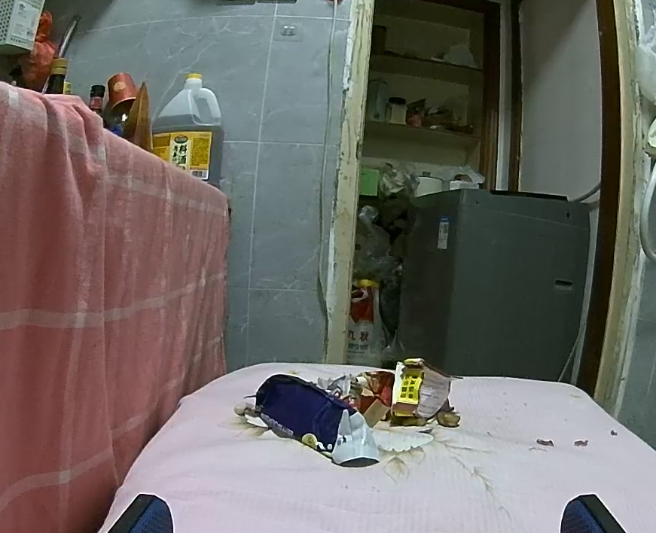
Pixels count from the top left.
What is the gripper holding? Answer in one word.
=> Nothing
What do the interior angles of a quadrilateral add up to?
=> 360 degrees
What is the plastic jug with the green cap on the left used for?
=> The jug on the left has a yellow cap, not a green one.
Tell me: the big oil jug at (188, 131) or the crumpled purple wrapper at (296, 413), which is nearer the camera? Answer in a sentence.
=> The crumpled purple wrapper sits closer.
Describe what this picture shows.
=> A pile of crumpled wrappers and scraps lies on a pale pink cloth, with a pink checked cloth on the left and a doorway behind showing shelves and a large grey appliance.
